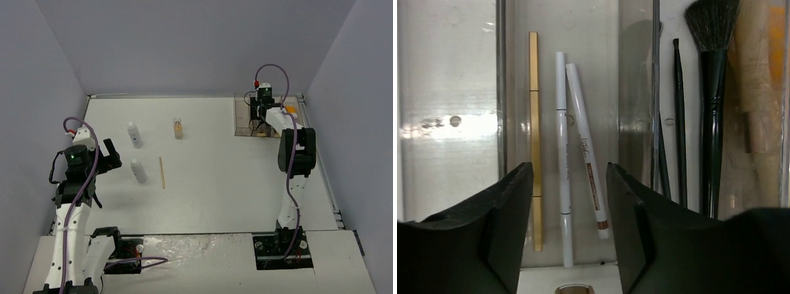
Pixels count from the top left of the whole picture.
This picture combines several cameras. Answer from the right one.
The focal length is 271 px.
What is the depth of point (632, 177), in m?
0.115
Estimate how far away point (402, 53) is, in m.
0.181
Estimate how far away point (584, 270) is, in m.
0.206
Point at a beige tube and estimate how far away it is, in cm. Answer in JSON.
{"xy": [757, 97], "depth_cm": 17.8}
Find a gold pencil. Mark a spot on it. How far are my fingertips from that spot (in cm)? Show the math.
Where the fingertips would meet: at (568, 168), depth ~ 14.9 cm
Gold pencil: at (534, 139), depth ~ 19.4 cm
Forward = object depth - fingertip depth = 19.4 - 14.9 = 4.5 cm
Right of the fingertips ~ -2.4 cm
Down from the fingertips ~ -1.4 cm
Distance = sqrt(forward**2 + right**2 + down**2) = sqrt(4.5**2 + (-2.4)**2 + (-1.4)**2) = 5.3 cm
